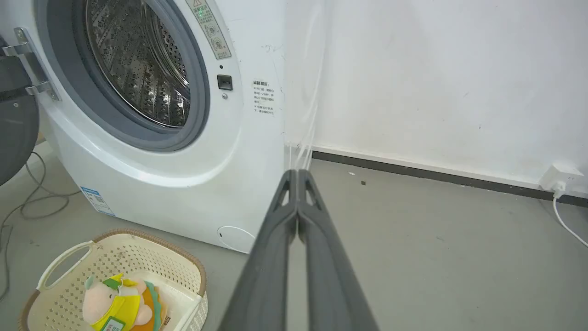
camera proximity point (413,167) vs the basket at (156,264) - The basket at (156,264).
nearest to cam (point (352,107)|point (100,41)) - Point (100,41).
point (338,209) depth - 79 cm.
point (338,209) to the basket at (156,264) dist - 56 cm.
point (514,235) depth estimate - 71 cm.
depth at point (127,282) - 45 cm.
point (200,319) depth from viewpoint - 43 cm.
